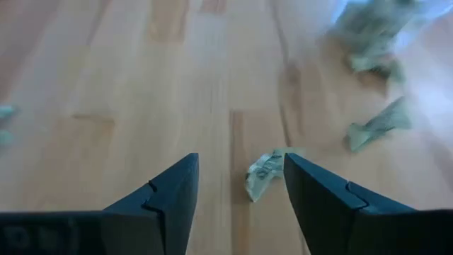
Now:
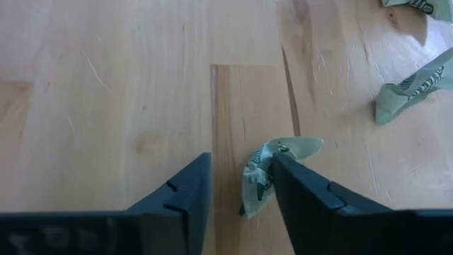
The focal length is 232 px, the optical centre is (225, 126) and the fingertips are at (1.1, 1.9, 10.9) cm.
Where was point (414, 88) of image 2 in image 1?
[374, 126]
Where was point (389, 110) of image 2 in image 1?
[357, 142]
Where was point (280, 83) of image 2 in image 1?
[277, 123]
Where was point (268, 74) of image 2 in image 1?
[269, 116]
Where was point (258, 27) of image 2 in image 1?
[263, 86]
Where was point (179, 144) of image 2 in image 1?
[207, 163]
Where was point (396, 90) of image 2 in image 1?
[358, 127]
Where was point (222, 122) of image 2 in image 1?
[237, 149]
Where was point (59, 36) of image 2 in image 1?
[132, 93]
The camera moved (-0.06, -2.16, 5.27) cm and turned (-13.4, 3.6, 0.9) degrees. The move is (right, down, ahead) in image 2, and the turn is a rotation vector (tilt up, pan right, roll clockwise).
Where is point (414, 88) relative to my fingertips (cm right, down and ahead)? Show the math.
Match in image 1: (374, 126)
Lens distortion: small
Corrected for the turn = (374, 126) rotated by (13.4, -3.6, -0.9) degrees = (358, 70)
Disparity in x = 358 - 414 = -56 px
Pixels from centre = 358 - 225 = 133 px
Depth = (focal length * move right - pixels from centre * move ahead) / disparity = (232 * (-0.06) - 133 * 5.27) / (-56) = (-13.92 - 700.91) / (-56) = -714.83 / (-56) = 12.8 cm
Right of the camera ~ 10.6 cm
Down from the camera ~ -2.1 cm
Offset = (right, down, depth) - fingertips = (10.6, -2.1, 12.8) - (1.1, 1.9, 10.9) = (9.5, -4.0, 1.9) cm
Between the fingers? no
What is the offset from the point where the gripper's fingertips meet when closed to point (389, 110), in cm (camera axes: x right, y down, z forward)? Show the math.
Match in image 1: (357, 142)
Lens distortion: small
Corrected for the turn = (357, 142) rotated by (13.4, -3.6, -0.9) degrees = (340, 86)
Disparity in x = 340 - 389 = -49 px
Pixels from centre = 340 - 225 = 115 px
Depth = (focal length * move right - pixels from centre * move ahead) / disparity = (232 * (-0.06) - 115 * 5.27) / (-49) = (-13.92 - 606.05) / (-49) = -619.97 / (-49) = 12.7 cm
Right of the camera = (x - centre x) * depth / focal length = (389 - 225) * 12.7 / 232 = 9.0 cm
Down from the camera = (y - centre y) * depth / focal length = (110 - 126) * 12.7 / 232 = -0.9 cm
Offset = (right, down, depth) - fingertips = (9.0, -0.9, 12.7) - (1.1, 1.9, 10.9) = (7.9, -2.8, 1.8) cm
Between the fingers? no
